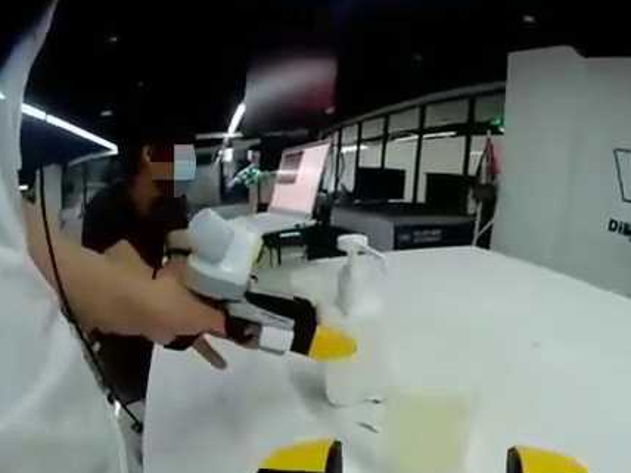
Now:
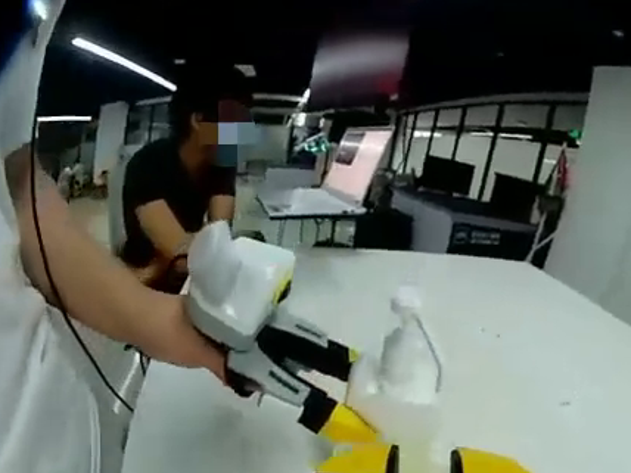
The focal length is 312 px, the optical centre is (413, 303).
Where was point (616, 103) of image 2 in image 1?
[533, 85]
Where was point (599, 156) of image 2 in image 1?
[524, 138]
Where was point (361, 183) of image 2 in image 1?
[308, 197]
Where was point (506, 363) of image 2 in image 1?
[473, 324]
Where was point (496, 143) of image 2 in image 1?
[422, 145]
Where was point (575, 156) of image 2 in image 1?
[501, 143]
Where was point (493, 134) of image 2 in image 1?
[418, 137]
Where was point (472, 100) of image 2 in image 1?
[394, 107]
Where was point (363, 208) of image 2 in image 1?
[313, 220]
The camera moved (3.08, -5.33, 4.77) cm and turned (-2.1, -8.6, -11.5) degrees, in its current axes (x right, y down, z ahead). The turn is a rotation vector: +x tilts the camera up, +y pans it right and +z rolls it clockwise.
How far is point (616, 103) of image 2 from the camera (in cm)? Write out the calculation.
In image 1: (533, 85)
Lens distortion: too large to triangulate
Depth by eye ≈ 196.9 cm
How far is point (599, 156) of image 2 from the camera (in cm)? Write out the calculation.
In image 1: (524, 138)
Lens distortion: too large to triangulate
Depth by eye ≈ 226.0 cm
